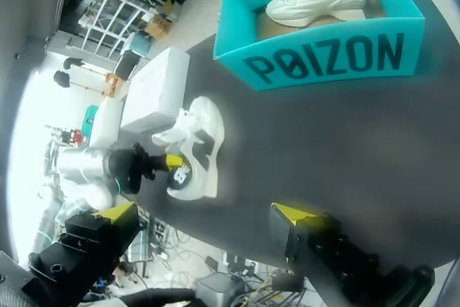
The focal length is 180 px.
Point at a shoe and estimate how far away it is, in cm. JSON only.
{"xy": [197, 135], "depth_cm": 46.5}
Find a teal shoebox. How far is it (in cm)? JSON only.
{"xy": [320, 52], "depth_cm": 23.6}
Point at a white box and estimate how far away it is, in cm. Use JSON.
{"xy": [156, 89], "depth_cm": 62.5}
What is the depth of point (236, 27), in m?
0.40
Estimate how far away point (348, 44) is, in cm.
19.2
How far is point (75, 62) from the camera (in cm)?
344.5
